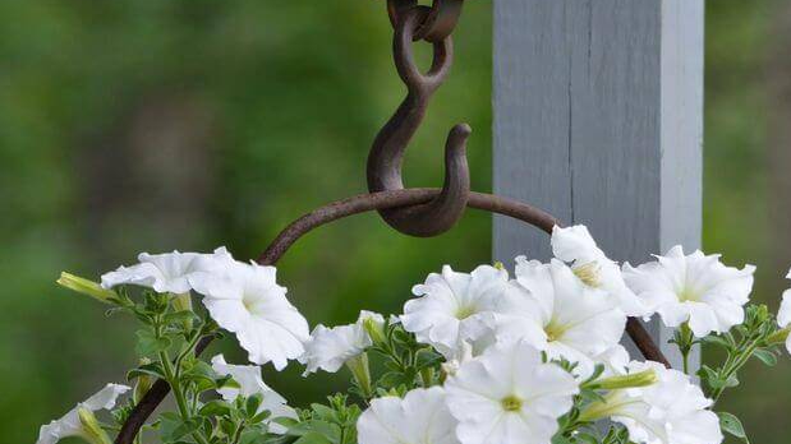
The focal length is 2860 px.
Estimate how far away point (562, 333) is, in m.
1.358
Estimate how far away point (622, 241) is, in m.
1.611
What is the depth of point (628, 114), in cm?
161.3
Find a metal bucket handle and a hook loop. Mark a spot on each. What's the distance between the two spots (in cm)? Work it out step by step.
Metal bucket handle: at (275, 255), depth ≈ 136.3 cm
Hook loop: at (413, 119), depth ≈ 145.2 cm
Offset in the image plane ≈ 9.9 cm
Depth offset = 145.2 - 136.3 = 8.9 cm
Distance = √(offset in the image plane² + depth offset²) = √(9.9² + 8.9²) = 13.3 cm
